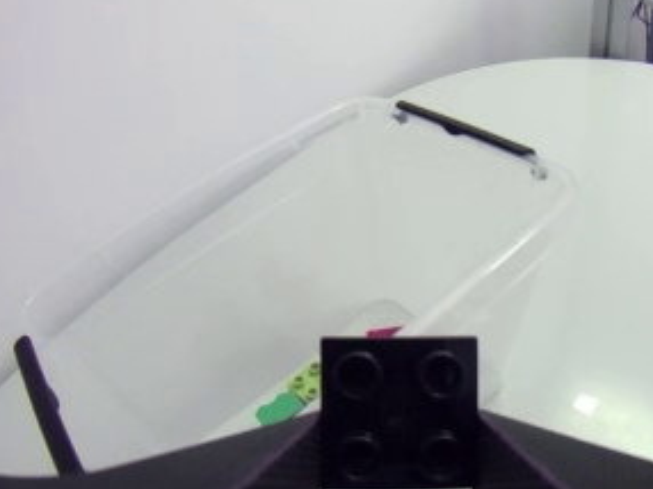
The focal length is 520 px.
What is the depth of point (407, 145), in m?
0.342
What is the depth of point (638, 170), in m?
0.564
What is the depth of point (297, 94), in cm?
63.1
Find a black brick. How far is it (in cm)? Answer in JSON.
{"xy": [400, 410], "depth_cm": 9.7}
